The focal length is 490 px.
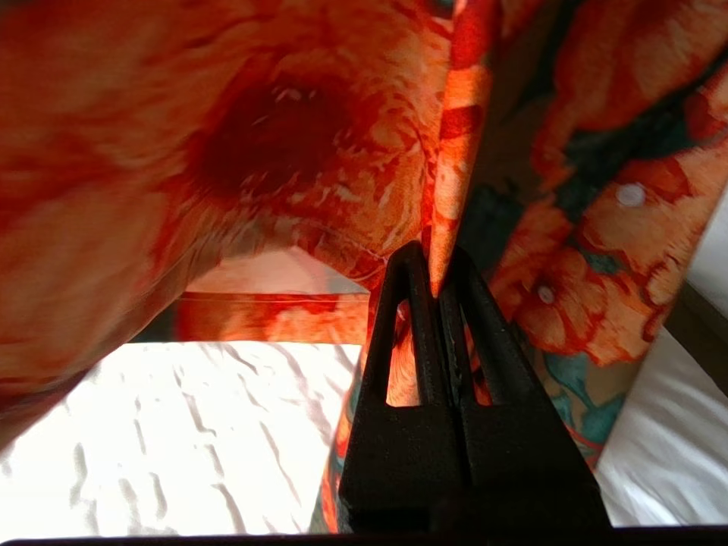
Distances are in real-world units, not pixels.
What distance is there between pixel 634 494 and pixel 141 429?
1.847 feet

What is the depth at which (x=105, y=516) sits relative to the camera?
50.0 centimetres

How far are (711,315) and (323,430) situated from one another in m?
1.04

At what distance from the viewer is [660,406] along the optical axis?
0.59m

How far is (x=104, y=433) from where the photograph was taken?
0.55 meters

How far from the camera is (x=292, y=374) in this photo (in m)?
0.60

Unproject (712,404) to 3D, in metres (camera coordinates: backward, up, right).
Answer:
(-0.601, -0.169, 0.448)

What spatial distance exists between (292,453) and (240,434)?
64mm

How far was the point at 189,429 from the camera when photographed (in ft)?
1.83

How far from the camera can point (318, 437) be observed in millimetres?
559

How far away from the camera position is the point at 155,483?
523 mm

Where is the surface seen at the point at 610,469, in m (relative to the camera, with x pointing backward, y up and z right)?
(-0.548, -0.229, 0.286)

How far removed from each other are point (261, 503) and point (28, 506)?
232 mm

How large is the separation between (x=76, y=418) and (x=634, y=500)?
2.091ft

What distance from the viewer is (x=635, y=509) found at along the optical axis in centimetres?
52.3

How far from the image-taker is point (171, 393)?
58.2cm

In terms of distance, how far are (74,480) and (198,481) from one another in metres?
0.13

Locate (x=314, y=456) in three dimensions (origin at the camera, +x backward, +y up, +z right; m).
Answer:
(-0.547, -0.206, -0.056)
